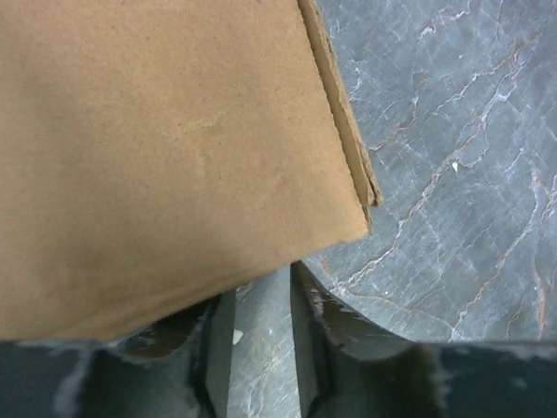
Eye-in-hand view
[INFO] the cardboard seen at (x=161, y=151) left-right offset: 2.6 cm to the left
